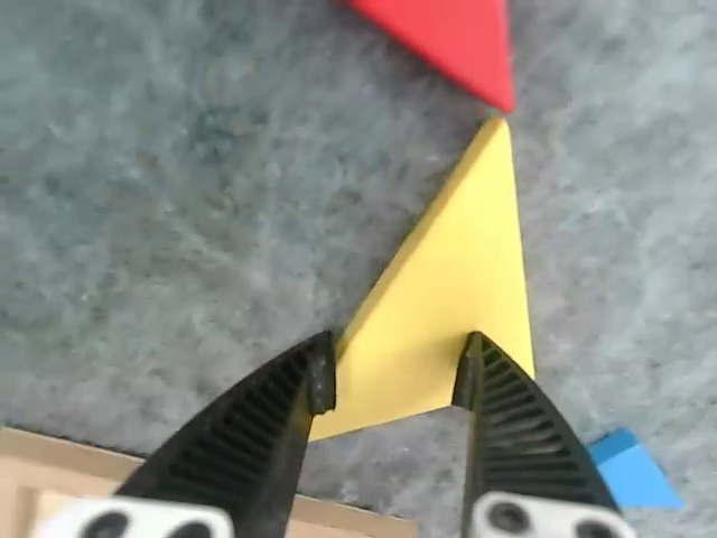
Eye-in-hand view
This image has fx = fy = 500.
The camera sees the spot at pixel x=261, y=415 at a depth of 10 cm.
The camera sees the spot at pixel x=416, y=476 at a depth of 15 cm.
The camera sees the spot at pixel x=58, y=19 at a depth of 10 cm.
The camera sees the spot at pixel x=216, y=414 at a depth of 10 cm.
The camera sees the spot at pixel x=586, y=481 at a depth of 8 cm.
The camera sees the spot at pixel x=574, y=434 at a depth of 9 cm.
